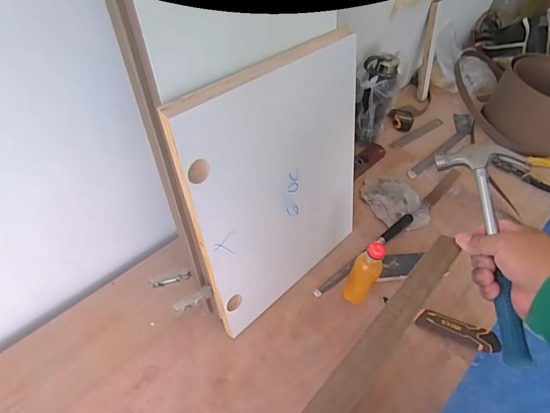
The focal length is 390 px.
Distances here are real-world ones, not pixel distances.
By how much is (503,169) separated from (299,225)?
0.730 metres

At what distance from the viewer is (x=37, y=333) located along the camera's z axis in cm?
72.8

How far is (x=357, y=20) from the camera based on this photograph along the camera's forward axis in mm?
989

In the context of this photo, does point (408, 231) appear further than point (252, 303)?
Yes

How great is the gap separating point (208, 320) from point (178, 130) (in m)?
0.426

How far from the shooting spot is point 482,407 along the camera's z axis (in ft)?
4.400

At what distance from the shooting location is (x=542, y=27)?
4.663 ft

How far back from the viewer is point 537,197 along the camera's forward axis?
1088 millimetres

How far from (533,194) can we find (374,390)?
761 mm

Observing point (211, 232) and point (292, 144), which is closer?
point (211, 232)

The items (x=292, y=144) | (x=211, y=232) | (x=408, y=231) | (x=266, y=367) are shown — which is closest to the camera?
(x=211, y=232)

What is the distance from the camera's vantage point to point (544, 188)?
110.3 centimetres

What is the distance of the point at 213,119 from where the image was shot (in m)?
0.522

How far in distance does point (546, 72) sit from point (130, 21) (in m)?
1.287

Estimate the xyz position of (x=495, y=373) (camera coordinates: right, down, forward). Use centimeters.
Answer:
(77.5, 58.6, 138.7)

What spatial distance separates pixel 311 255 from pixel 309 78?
372mm

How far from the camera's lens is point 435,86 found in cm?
135.4

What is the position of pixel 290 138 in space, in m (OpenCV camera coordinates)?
(0.025, -0.113, 0.650)

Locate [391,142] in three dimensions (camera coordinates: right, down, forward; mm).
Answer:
(353, -194, 1195)

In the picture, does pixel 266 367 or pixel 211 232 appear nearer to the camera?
pixel 211 232

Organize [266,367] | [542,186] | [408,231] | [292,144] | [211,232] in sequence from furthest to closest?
[542,186], [408,231], [266,367], [292,144], [211,232]

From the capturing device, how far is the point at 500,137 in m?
1.227

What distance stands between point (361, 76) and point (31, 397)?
0.971m
